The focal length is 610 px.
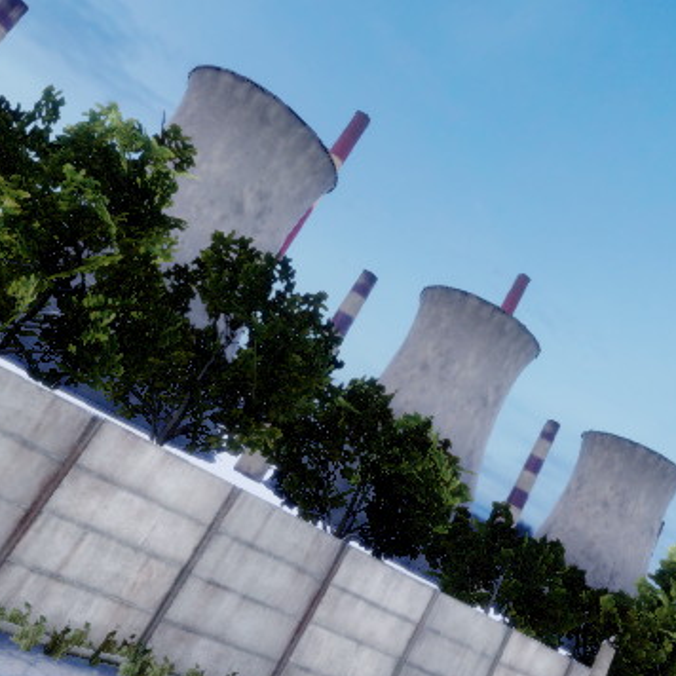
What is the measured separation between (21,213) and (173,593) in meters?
8.71

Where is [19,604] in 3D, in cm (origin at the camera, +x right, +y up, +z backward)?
(-545, -470, -1155)

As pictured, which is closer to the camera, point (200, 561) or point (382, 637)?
point (200, 561)

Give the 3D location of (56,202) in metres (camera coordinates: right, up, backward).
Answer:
(-6.06, 3.00, -14.60)

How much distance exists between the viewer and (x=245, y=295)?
1692 centimetres

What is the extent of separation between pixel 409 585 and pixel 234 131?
75.7 metres

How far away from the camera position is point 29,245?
15342 millimetres

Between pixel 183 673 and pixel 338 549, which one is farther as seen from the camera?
pixel 338 549

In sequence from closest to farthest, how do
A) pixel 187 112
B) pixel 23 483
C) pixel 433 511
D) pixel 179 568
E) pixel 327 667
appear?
1. pixel 23 483
2. pixel 179 568
3. pixel 327 667
4. pixel 433 511
5. pixel 187 112

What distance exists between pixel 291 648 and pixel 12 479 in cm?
672

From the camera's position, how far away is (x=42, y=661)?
423 inches

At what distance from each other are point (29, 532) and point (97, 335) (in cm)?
460

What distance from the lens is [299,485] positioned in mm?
20565

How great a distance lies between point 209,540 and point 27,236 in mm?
7648

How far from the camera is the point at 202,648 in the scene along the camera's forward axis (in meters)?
12.9

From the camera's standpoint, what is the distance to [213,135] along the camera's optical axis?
267 ft

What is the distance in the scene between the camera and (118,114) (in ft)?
50.9

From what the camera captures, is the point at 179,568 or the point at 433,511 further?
the point at 433,511

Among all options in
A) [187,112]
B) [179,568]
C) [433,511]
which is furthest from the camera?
[187,112]

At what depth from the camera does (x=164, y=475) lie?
12468mm

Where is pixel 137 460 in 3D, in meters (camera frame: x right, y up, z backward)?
(-3.69, -2.35, -12.27)

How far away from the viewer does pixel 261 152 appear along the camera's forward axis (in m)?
82.2

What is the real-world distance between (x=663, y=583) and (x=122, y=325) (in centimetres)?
2456
